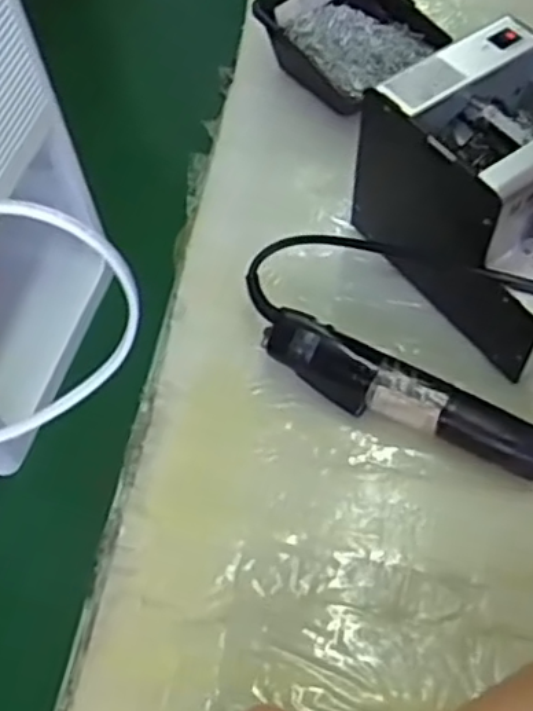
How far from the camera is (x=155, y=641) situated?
0.483 meters

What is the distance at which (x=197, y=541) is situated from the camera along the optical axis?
1.695ft

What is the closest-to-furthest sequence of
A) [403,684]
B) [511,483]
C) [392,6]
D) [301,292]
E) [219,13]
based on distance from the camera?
[403,684] → [511,483] → [301,292] → [392,6] → [219,13]

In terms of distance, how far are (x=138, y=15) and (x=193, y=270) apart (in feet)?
1.452

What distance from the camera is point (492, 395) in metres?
0.565

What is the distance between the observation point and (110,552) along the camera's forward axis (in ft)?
1.731

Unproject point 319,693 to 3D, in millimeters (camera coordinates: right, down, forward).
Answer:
(30, 191, 470)

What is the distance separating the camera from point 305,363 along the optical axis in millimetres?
552

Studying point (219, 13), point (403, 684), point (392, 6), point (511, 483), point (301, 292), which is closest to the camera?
point (403, 684)

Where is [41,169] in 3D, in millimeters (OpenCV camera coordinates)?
(-152, -126, 557)

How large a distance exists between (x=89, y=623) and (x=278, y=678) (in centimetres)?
12.0

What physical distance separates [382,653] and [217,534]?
4.80 inches

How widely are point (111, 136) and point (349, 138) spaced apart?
0.372m

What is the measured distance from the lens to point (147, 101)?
96.4 centimetres

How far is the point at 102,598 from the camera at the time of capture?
1.624 ft

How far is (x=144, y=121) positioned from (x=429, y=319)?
20.50 inches

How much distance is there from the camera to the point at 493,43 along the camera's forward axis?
0.535 meters

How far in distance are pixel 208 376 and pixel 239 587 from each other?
151 millimetres

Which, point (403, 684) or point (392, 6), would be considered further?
point (392, 6)

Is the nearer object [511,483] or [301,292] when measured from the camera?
[511,483]

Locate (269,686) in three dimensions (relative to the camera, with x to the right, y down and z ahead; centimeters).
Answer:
(0.2, 18.8, 47.3)

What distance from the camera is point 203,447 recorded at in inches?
21.71

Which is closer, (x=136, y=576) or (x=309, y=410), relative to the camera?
(x=136, y=576)
